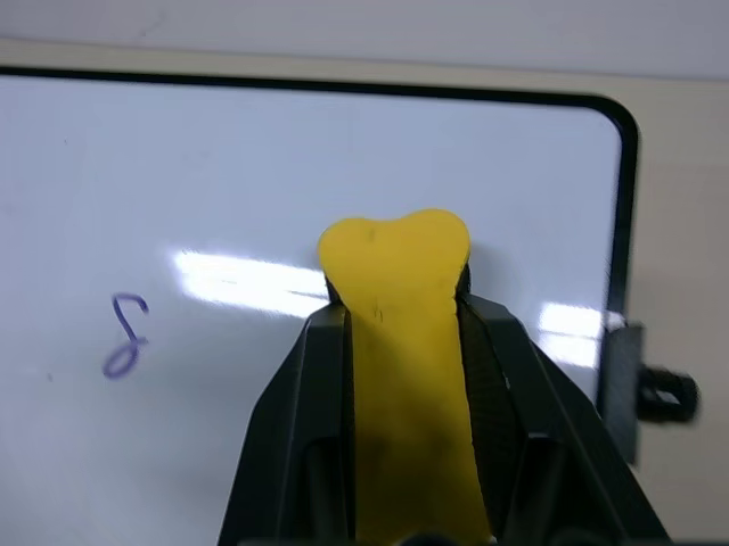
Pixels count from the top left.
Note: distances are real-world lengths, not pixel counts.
A straight line from the spot at pixel [534, 414] to the spot at pixel [603, 110] would be 99 millimeters long.
Between the spot at pixel [396, 332] and the spot at pixel [603, 110], the object deeper in the scene is the spot at pixel [603, 110].
Relative to the camera, the spot at pixel [601, 188] sits at a depth of 114 millimeters.
The distance of the spot at pixel [396, 332] from the spot at pixel [268, 471] is about 44 millimeters.
